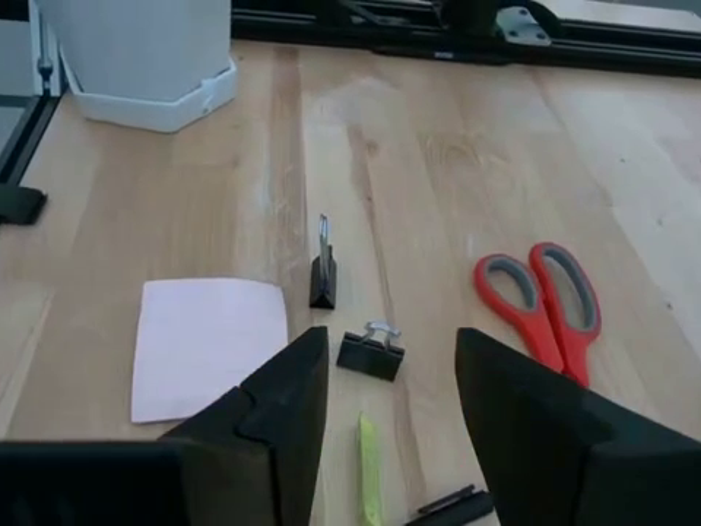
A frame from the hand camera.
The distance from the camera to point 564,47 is 48.6 centimetres.
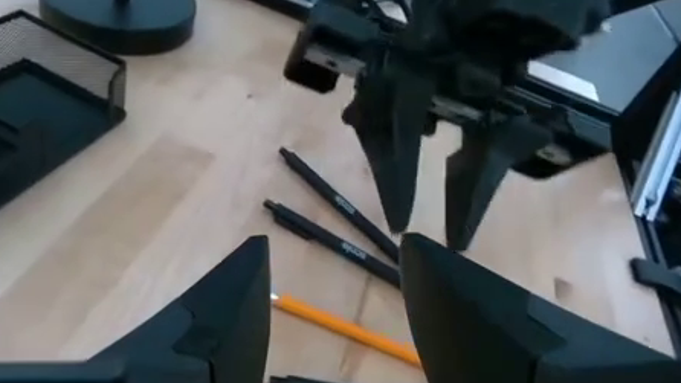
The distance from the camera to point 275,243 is 34.4 centimetres.
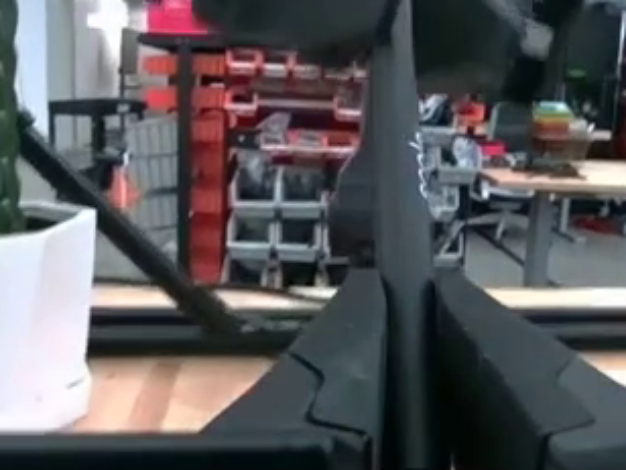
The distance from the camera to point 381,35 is 15.1 centimetres.
